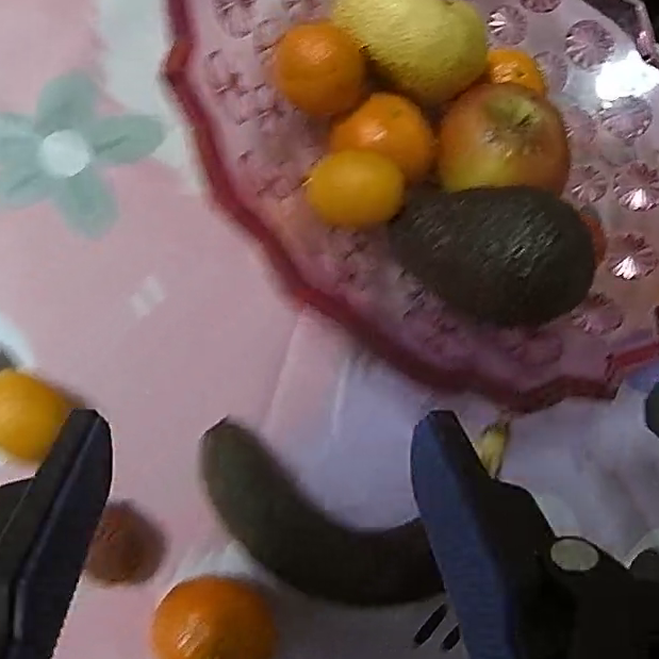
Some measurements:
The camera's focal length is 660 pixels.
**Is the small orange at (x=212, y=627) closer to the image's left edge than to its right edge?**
yes

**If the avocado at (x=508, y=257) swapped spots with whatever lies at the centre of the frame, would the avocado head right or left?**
left

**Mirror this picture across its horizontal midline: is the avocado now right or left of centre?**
right

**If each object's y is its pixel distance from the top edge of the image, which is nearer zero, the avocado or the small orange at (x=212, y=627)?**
the avocado

